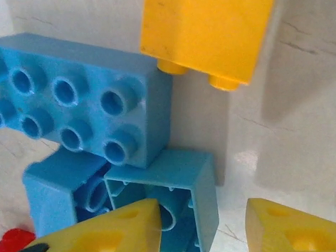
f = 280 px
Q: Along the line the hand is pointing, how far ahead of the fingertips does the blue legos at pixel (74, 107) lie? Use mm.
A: It's 9 mm.
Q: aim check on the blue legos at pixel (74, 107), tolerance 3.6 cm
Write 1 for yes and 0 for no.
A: 0
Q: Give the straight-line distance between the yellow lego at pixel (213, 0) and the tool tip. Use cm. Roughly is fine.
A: It's 7 cm.
